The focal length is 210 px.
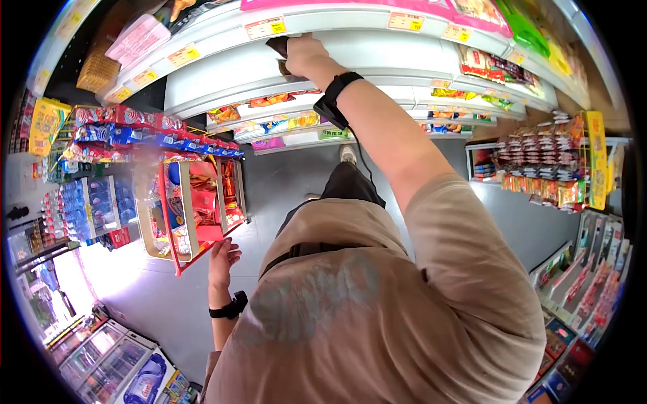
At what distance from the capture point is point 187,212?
64.6 cm

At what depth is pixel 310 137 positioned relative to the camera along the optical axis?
1.20 metres

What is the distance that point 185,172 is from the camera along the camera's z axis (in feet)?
2.10

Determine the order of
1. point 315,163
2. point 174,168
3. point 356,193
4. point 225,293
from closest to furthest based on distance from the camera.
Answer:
point 225,293 < point 356,193 < point 174,168 < point 315,163

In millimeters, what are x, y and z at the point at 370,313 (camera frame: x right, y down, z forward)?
(47, 116, 170)

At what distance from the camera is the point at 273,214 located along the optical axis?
55.67 inches

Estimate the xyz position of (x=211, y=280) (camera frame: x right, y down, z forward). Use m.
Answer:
(-0.258, 0.206, 0.403)

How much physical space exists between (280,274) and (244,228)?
121.4 cm

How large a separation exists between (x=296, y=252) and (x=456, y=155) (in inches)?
66.55

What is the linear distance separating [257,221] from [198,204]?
1.887 feet

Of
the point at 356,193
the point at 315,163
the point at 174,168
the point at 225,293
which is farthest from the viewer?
the point at 315,163

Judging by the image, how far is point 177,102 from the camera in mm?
400

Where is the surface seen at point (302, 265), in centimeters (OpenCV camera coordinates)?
(-2.8, 11.0, 29.8)

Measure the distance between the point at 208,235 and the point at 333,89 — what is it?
2.958ft

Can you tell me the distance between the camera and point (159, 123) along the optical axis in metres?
0.36

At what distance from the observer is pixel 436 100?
62.1 centimetres

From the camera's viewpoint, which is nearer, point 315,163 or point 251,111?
point 251,111

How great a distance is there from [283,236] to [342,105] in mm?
279

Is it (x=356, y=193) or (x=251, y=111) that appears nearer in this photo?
(x=356, y=193)

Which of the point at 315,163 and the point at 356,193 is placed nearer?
the point at 356,193

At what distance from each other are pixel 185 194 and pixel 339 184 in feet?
1.80

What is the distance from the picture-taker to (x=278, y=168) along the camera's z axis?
135.7 centimetres

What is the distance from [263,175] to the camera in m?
1.36
